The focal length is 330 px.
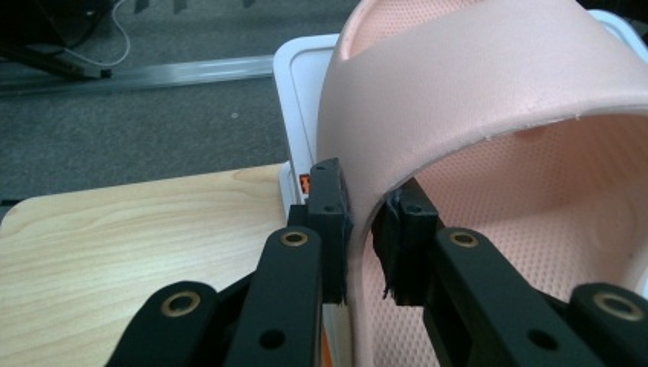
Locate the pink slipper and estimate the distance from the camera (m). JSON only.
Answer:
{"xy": [495, 98], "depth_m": 0.077}

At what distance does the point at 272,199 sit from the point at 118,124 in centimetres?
94.5

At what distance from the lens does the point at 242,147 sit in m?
1.048

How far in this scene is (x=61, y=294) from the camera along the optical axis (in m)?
0.281

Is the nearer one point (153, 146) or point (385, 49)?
point (385, 49)

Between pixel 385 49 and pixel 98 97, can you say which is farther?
pixel 98 97

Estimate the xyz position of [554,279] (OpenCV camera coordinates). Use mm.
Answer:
(106, 44, 152)

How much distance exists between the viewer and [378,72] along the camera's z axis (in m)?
0.099

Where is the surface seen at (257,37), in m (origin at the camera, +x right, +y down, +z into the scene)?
(-0.246, -0.538, 1.217)

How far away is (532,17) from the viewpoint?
8.6cm

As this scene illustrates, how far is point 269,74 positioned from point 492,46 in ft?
3.777

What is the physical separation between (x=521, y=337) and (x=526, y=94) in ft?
0.174

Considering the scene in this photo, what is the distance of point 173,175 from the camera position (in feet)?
3.249

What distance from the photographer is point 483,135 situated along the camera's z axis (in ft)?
0.251

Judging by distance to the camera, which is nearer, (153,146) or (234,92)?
(153,146)

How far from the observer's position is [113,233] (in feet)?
0.998

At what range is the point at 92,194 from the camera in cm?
31.5
